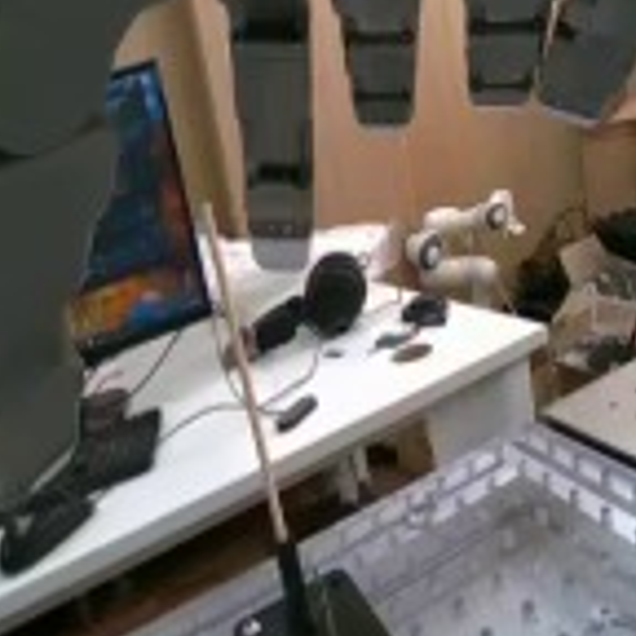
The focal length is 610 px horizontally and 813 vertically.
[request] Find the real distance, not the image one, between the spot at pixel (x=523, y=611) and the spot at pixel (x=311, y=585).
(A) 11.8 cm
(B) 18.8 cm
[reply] A
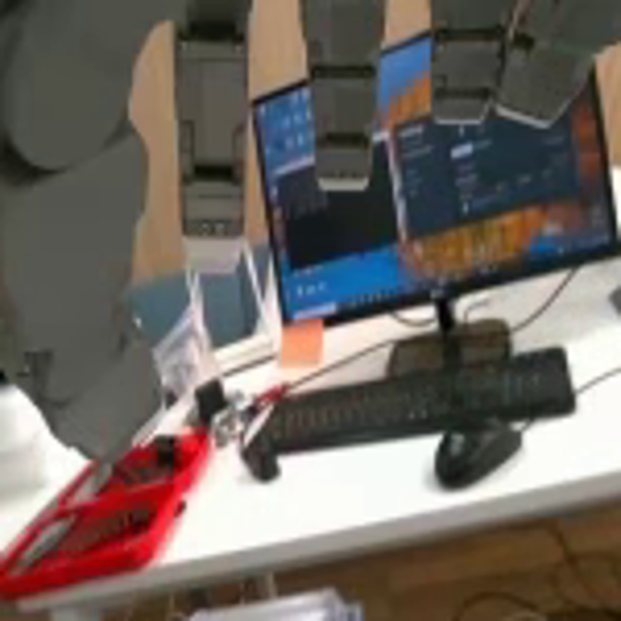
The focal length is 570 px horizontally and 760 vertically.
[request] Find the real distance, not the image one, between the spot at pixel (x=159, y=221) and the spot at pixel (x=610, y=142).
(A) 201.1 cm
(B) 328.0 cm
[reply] A
